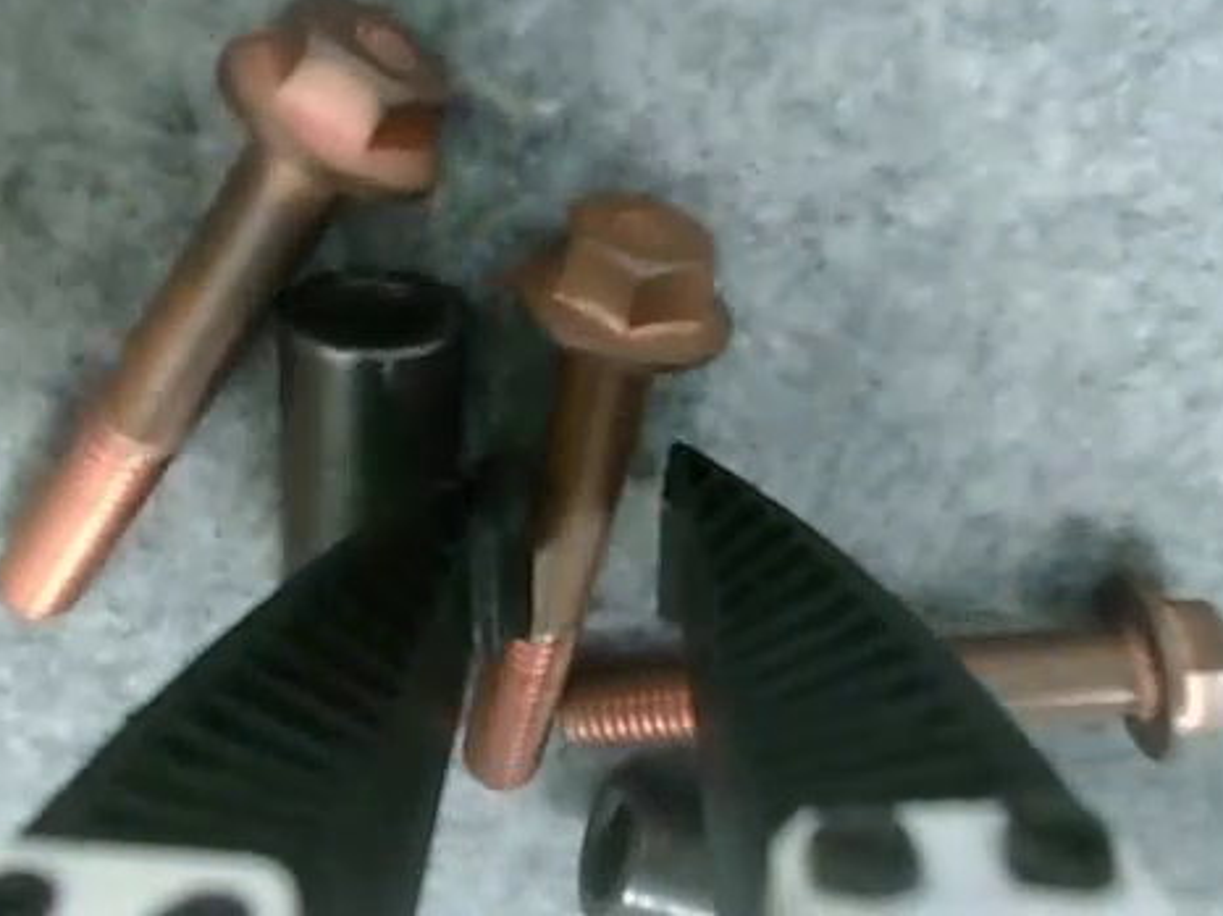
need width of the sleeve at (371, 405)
1.7 cm

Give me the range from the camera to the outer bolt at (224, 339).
11.1 cm

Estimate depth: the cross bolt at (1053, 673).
13.2 cm

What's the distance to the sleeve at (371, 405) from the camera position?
10.7 cm

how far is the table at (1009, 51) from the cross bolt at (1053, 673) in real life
6.9 cm

